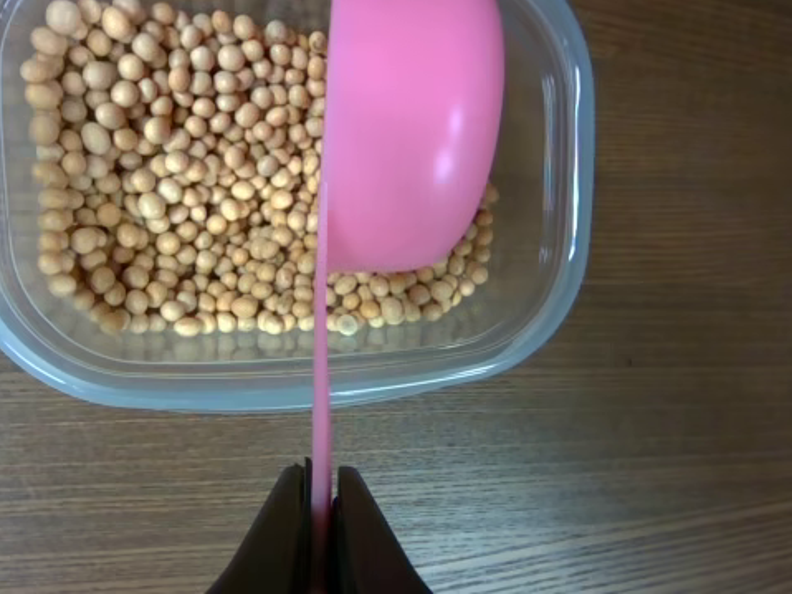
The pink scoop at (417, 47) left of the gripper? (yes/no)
No
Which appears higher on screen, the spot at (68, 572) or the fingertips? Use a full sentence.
In the photo, the fingertips appear higher than the spot at (68, 572).
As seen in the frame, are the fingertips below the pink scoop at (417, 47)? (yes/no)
Yes.
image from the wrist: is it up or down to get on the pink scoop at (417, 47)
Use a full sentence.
Aiming the end effector at the pink scoop at (417, 47) requires, in the camera image, a move up.
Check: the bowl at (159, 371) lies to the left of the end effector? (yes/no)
Yes
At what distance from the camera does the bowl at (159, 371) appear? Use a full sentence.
Along the camera's viewing axis, the bowl at (159, 371) is 13.2 cm out.
